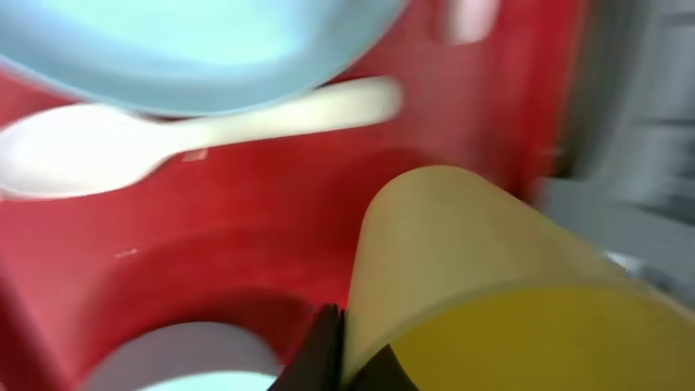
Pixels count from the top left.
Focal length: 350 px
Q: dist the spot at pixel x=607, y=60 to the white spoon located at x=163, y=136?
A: The white spoon located at x=163, y=136 lies at a distance from the spot at pixel x=607, y=60 of about 23.7 centimetres.
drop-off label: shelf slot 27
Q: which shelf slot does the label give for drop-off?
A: slot 27
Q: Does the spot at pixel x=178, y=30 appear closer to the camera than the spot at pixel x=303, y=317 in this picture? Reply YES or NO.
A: YES
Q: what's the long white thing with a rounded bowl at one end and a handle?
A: It's a white spoon.
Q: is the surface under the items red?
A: yes, it's red
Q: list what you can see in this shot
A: white spoon, light blue dish, yellow cup-like object, round grey-white object, red surface
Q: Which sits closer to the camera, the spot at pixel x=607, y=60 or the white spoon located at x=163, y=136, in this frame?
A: Between the white spoon located at x=163, y=136 and the spot at pixel x=607, y=60, the nearer to the camera turns out to be the white spoon located at x=163, y=136.
